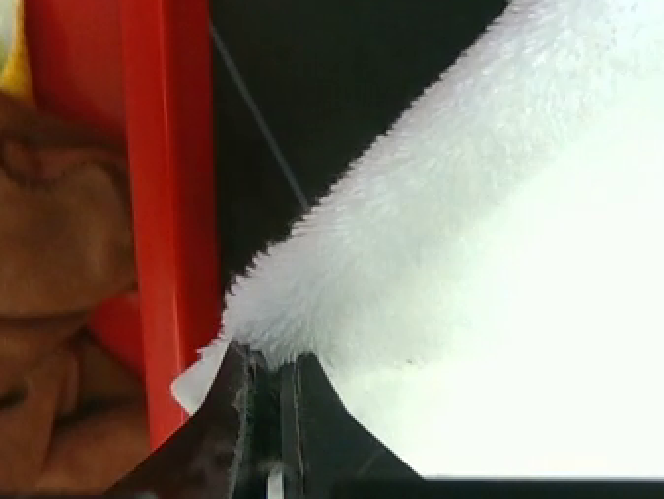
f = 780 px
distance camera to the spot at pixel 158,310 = 216 mm
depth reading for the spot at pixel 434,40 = 258 mm
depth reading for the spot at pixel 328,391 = 116 mm
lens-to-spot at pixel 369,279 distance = 149 mm
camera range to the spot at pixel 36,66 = 286 mm
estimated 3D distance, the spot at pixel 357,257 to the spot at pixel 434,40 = 136 mm
